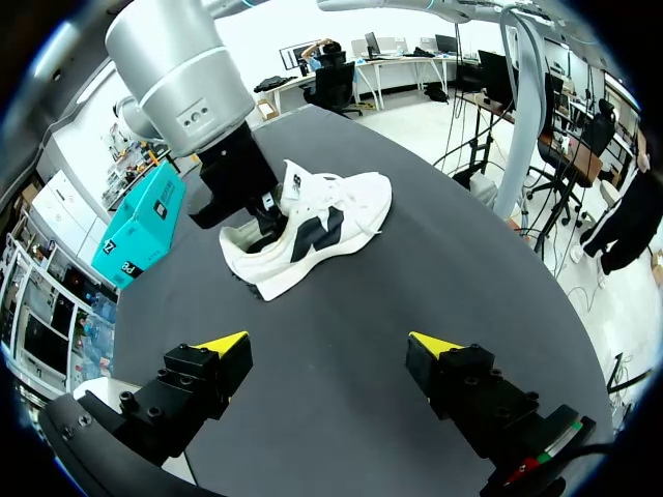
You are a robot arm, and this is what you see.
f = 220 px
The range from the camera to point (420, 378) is 8.6 centimetres.
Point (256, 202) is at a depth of 22.1 centimetres.
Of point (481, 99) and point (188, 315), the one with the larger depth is point (481, 99).
